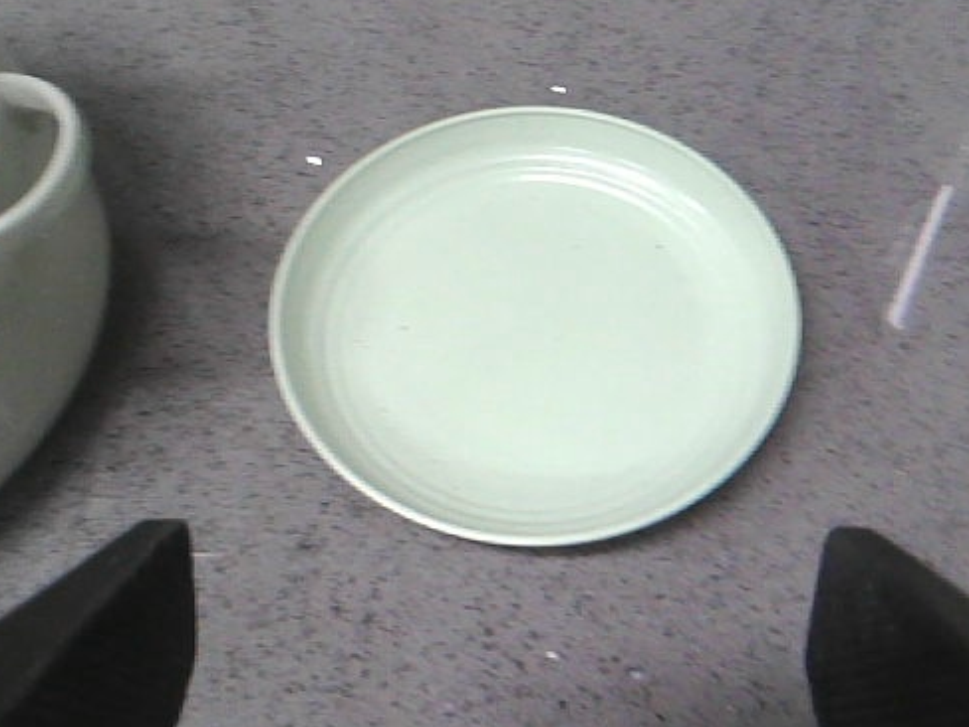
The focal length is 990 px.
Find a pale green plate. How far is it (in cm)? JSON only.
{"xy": [537, 310], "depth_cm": 39.1}
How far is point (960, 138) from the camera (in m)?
0.444
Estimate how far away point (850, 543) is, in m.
0.113
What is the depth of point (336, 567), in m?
0.346
